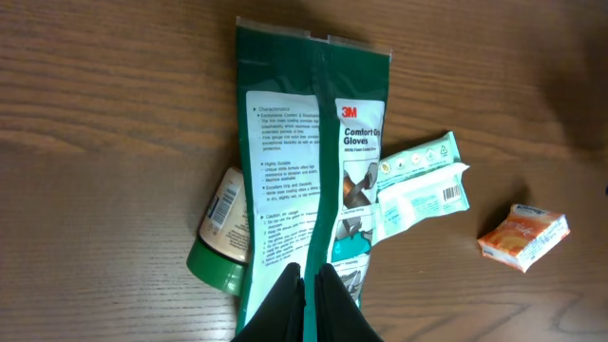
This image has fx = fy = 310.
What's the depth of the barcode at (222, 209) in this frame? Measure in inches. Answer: The camera sees the barcode at (222, 209) at a depth of 8.7 in.
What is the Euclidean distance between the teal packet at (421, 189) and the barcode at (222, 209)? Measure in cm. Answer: A straight line from the teal packet at (421, 189) to the barcode at (222, 209) would be 19.2 cm long.
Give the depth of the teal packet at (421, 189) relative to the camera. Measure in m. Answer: From where the picture was taken, the teal packet at (421, 189) is about 0.304 m away.
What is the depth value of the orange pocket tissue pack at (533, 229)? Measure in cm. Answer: Relative to the camera, the orange pocket tissue pack at (533, 229) sits at a depth of 31.6 cm.
